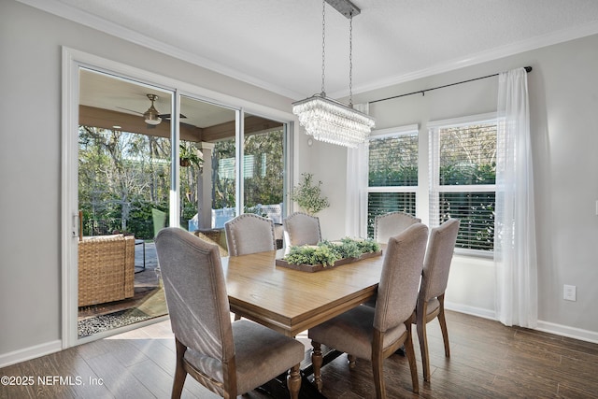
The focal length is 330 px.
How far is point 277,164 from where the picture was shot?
4.68m

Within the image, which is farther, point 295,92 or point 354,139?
point 295,92

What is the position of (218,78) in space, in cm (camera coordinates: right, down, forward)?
(-93, -138, 375)

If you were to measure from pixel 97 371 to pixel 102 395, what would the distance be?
1.12ft

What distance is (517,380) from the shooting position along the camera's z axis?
7.15ft

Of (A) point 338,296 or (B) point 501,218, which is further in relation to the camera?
(B) point 501,218

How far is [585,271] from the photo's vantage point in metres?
2.87

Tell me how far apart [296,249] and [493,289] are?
2.36 metres

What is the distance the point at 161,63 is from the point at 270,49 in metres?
1.09

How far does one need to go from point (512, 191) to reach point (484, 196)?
0.33 m

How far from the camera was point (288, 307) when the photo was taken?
1.43m

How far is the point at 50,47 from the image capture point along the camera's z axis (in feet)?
8.38

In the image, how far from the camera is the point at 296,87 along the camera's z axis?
446 centimetres

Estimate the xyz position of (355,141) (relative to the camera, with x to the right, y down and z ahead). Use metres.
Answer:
(0.51, -0.52, 2.94)

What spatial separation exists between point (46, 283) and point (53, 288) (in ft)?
0.22

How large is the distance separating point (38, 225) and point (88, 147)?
0.76m

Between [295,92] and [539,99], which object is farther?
[295,92]

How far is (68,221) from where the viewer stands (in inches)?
104

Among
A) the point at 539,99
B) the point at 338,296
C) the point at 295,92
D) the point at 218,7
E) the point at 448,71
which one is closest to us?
the point at 338,296

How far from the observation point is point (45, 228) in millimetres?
2551

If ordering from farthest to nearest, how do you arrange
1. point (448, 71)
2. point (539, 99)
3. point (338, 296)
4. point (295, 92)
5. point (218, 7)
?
point (295, 92) → point (448, 71) → point (539, 99) → point (218, 7) → point (338, 296)

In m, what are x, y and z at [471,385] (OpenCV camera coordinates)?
(1.12, 1.21, 2.12)

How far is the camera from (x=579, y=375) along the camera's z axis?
2.27 meters
